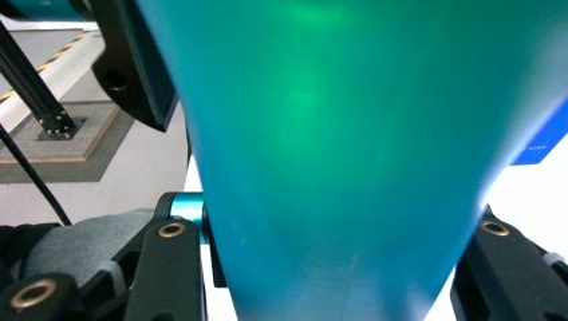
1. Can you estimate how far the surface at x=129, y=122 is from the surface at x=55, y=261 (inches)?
52.6
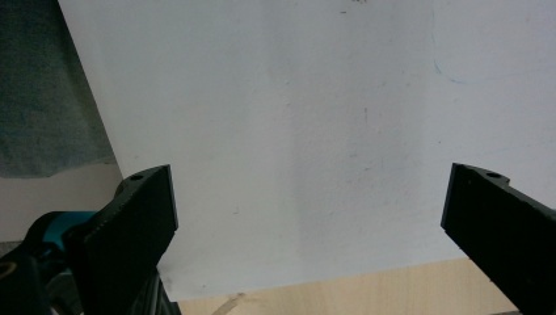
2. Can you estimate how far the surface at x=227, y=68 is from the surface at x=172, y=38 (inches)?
2.0
